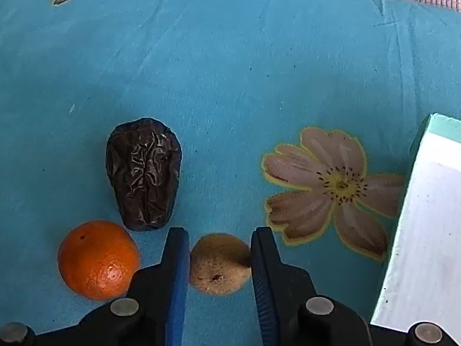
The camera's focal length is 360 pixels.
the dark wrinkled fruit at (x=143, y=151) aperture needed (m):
0.034
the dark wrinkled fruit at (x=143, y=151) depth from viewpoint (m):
0.165
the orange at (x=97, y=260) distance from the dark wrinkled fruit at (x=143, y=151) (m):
0.055
